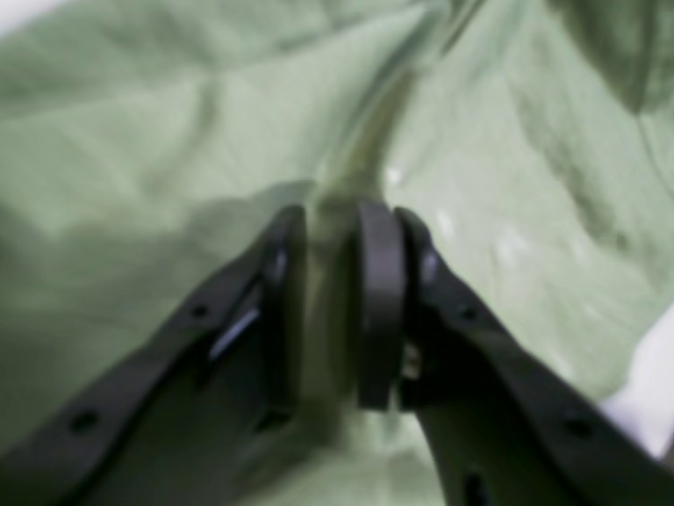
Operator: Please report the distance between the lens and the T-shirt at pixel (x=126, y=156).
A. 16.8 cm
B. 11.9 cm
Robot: B
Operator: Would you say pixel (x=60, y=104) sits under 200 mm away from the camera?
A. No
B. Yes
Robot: B
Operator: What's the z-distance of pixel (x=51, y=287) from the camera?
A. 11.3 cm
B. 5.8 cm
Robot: A
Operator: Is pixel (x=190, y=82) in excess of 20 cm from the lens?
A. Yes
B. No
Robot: B
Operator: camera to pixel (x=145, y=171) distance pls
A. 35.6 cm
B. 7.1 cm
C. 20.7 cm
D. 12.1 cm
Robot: D
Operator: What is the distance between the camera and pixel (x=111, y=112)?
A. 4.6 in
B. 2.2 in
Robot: A
